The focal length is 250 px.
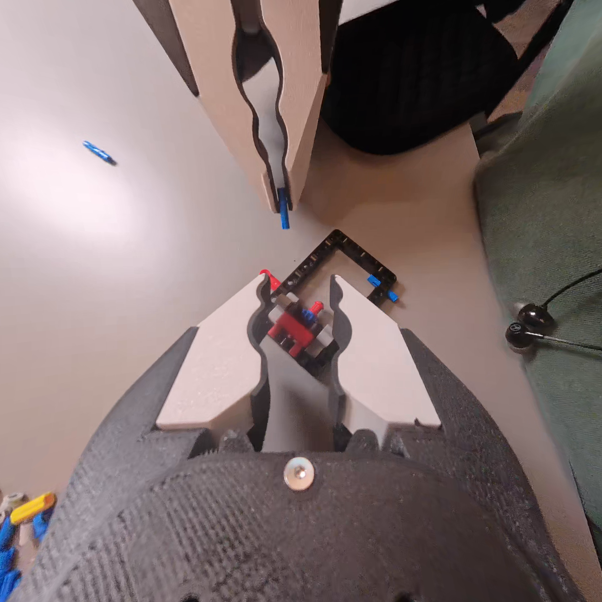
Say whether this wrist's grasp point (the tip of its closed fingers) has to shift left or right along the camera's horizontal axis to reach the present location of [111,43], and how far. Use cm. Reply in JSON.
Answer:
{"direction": "left", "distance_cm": 16.6}

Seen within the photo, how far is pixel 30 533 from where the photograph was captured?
0.13 metres

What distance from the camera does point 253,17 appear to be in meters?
0.13

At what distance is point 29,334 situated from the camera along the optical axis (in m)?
0.16

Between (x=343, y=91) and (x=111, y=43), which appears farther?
(x=111, y=43)

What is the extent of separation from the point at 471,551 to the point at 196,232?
0.646 feet

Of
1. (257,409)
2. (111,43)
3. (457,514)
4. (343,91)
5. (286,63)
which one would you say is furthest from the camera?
(111,43)

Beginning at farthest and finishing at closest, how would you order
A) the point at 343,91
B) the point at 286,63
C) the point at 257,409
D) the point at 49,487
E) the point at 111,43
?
1. the point at 111,43
2. the point at 343,91
3. the point at 49,487
4. the point at 286,63
5. the point at 257,409

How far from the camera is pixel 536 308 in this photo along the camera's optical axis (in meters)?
0.14

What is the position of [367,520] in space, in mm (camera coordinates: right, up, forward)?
(12, -38, 44)

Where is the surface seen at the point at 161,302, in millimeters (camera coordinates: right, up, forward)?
(-94, -1, 169)

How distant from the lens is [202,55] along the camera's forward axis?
0.367 feet

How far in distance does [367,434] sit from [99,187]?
0.781 feet

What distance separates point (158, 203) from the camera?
0.19 meters

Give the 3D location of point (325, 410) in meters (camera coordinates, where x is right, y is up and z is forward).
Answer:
(0.015, -0.068, 0.158)

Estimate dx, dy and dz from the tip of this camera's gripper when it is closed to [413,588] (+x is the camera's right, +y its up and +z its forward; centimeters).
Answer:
(1.7, -5.7, -11.5)

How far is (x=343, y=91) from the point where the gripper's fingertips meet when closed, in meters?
0.16

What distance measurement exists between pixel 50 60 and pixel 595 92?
376 mm

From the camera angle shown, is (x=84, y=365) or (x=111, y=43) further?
(x=111, y=43)

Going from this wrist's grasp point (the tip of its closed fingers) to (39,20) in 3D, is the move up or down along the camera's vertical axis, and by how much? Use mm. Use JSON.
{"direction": "up", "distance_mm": 233}

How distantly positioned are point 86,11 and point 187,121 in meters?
0.15

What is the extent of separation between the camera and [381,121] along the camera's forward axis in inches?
7.57

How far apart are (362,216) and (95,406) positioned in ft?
0.71

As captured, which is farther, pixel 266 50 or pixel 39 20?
pixel 39 20

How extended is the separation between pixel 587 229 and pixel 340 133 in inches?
6.64

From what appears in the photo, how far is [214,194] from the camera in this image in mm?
191

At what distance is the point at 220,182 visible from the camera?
0.19 meters
